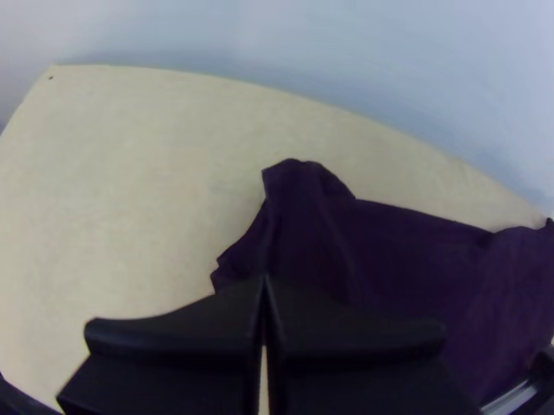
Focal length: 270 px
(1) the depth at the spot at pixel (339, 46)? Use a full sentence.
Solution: The camera depth at the spot at pixel (339, 46) is 25.0 cm.
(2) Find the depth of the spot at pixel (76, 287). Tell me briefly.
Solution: The spot at pixel (76, 287) sits 15.1 cm from the camera.
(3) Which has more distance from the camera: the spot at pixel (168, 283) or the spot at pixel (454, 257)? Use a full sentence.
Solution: Checking the spot at pixel (454, 257) against the spot at pixel (168, 283), the farther from the camera turns out to be the spot at pixel (454, 257).
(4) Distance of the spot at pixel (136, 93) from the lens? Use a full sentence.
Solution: The camera sees the spot at pixel (136, 93) at a depth of 23.3 cm.
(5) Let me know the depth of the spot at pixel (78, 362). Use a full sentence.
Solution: The spot at pixel (78, 362) appears at a camera distance of 12.9 cm.
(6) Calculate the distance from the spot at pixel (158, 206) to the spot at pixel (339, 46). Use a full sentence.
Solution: The distance of the spot at pixel (158, 206) from the spot at pixel (339, 46) is about 24.8 cm.
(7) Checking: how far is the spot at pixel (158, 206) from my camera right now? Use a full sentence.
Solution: Seen from the camera, the spot at pixel (158, 206) lies at a depth of 19.5 cm.
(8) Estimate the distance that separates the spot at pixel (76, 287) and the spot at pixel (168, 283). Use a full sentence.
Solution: A string stretched from the spot at pixel (76, 287) to the spot at pixel (168, 283) would measure 7.6 cm.
